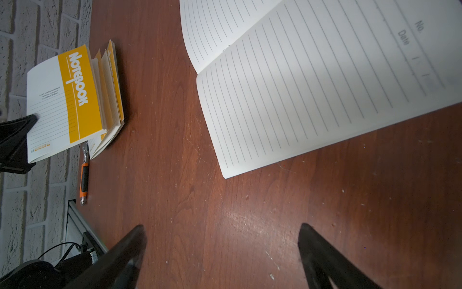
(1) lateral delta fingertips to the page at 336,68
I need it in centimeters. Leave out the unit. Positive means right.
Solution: 8.9
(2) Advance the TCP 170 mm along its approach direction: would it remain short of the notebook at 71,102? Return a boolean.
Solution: true
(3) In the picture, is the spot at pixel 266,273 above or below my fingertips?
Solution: below
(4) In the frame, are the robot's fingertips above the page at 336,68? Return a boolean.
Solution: false
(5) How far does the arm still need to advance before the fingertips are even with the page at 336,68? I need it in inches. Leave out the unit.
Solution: 3.1
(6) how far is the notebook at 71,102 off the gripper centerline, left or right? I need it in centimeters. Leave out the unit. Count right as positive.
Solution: -30.3
